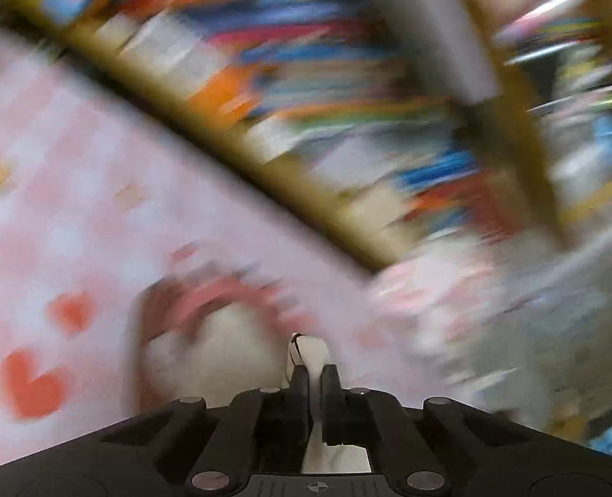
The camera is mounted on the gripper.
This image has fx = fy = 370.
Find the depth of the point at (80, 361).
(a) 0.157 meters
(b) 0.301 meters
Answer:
a
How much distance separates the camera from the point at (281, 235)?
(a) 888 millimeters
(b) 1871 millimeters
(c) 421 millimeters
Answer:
c
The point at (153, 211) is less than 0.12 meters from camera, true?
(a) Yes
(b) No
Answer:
b
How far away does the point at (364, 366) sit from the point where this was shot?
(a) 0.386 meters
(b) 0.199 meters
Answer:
a
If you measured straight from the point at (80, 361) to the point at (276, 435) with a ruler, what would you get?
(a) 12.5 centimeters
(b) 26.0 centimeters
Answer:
a
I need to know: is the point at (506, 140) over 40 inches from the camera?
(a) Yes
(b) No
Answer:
b
